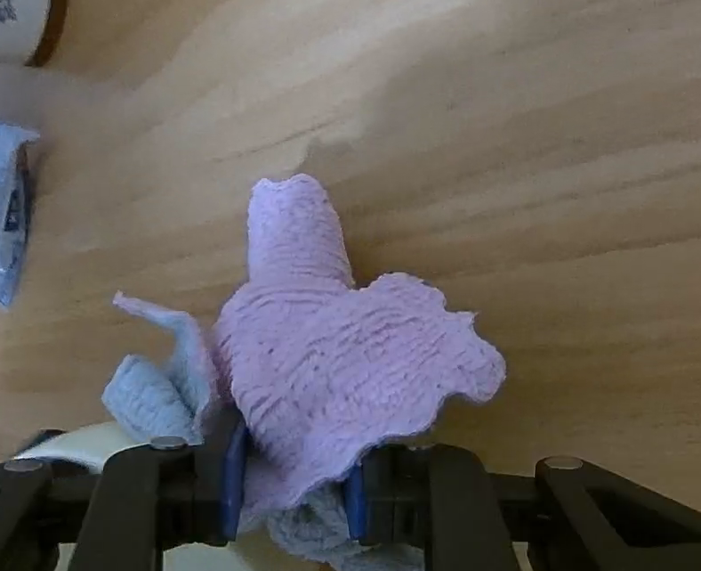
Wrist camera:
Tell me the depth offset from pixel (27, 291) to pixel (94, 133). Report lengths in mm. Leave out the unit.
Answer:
-64
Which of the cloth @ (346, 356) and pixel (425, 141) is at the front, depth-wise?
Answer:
cloth @ (346, 356)
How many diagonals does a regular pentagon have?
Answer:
A regular pentagon has five diagonals.
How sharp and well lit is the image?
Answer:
The image is somewhat soft and grainy, with fairly even light that leaves muted shadows on the wood.
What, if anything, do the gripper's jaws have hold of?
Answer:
The jaws are holding a crumpled, textured cloth that is pink on one side and bluish grey on the other.
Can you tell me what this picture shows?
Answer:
A black gripper with blue inner pads holds a bunched-up pink and grey cloth above a wooden surface, with a few partly visible items at the left edge.
